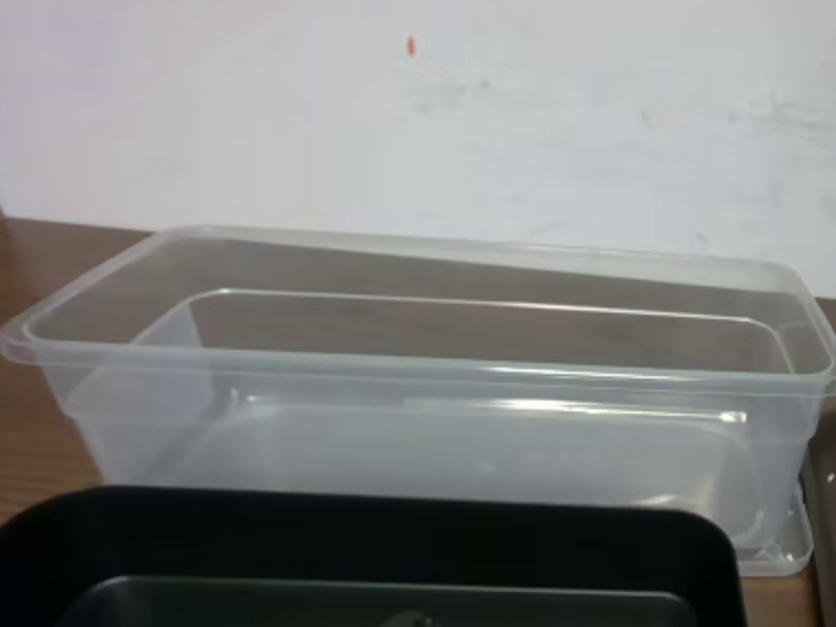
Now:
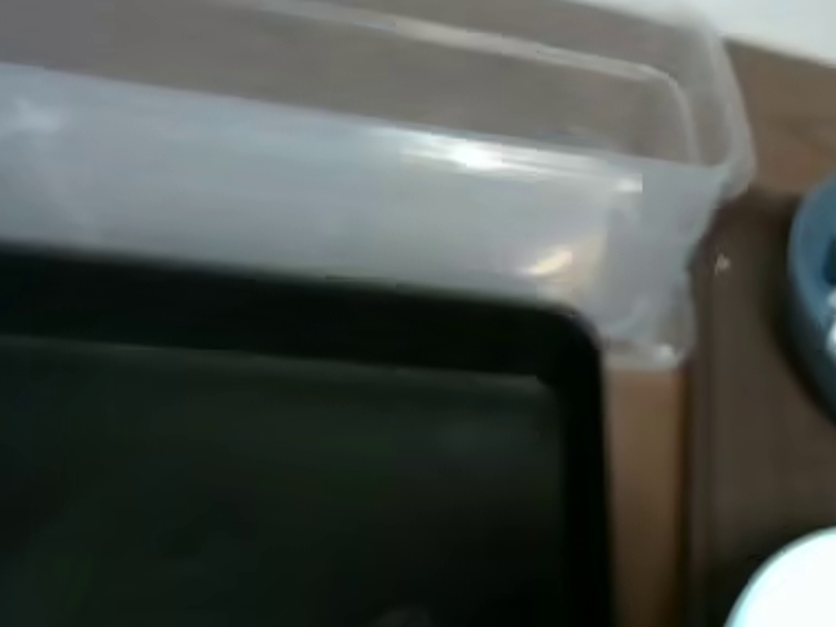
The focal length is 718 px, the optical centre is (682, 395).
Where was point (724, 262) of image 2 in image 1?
[831, 476]
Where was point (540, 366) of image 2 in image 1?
[672, 579]
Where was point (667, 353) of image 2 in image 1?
[791, 559]
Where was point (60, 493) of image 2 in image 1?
out of view
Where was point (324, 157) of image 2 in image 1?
[491, 400]
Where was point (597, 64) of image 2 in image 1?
[700, 319]
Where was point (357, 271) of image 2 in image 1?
[507, 504]
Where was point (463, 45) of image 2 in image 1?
[588, 318]
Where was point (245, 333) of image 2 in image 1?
[412, 563]
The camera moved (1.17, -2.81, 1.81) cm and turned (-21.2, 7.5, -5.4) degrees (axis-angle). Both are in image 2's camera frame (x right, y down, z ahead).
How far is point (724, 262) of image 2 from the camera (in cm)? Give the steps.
Match in image 1: (831, 476)
Lens distortion: small
Corrected for the turn = (831, 476) rotated by (21.2, -7.5, 5.4) degrees = (741, 216)
Parallax in y = 216 - 262 = -46 px
Pixels from centre = 216 - 395 = -179 px
Depth = (focal length * move down - pixels from centre * move ahead) / parallax = (718 * (-2.81) - (-179) * 1.81) / (-46) = (-2017.58 - (-323.99)) / (-46) = -1693.59 / (-46) = 36.8 cm
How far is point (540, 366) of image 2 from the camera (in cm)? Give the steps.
Match in image 1: (672, 579)
Lens distortion: small
Corrected for the turn = (672, 579) rotated by (21.2, -7.5, 5.4) degrees = (573, 303)
Parallax in y = 303 - 366 = -63 px
Pixels from centre = 303 - 395 = -92 px
Depth = (focal length * move down - pixels from centre * move ahead) / parallax = (718 * (-2.81) - (-92) * 1.81) / (-63) = (-2017.58 - (-166.52)) / (-63) = -1851.06 / (-63) = 29.4 cm
